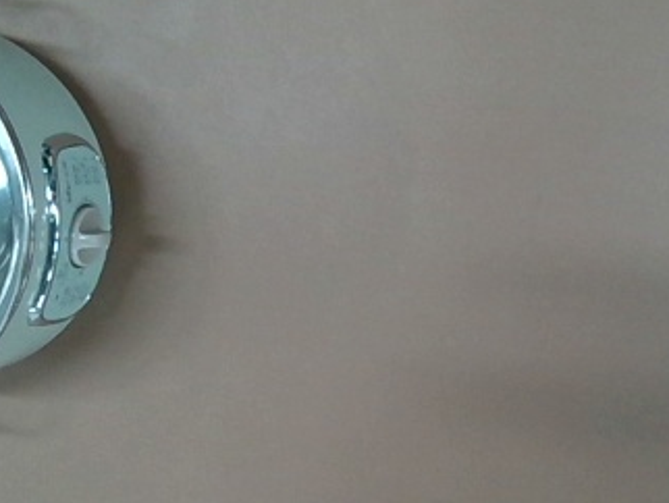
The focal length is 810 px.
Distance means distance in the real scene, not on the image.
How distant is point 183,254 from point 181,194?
0.045 m

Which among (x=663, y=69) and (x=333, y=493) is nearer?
(x=663, y=69)

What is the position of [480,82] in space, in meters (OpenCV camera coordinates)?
(0.105, -0.120, 0.573)

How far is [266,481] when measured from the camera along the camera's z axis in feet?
2.041

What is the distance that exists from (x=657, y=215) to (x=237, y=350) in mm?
326

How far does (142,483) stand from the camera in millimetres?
633

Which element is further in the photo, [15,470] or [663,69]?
[15,470]

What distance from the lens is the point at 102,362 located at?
62.6 cm

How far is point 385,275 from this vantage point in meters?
0.595

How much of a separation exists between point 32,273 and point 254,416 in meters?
0.206

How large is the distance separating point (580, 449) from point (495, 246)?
0.555ft

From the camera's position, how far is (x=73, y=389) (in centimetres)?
63.1

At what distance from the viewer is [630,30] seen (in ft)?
1.831

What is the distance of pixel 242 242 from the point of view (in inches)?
23.78

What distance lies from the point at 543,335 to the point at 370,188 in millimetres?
168

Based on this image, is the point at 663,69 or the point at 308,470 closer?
the point at 663,69

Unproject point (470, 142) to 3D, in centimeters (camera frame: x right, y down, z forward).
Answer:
(9.9, -7.8, 57.8)

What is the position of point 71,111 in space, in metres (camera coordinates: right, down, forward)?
(-0.176, -0.094, 0.559)

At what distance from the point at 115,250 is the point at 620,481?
1.376 ft

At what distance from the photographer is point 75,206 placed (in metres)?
0.515

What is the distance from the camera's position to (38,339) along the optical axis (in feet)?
1.811
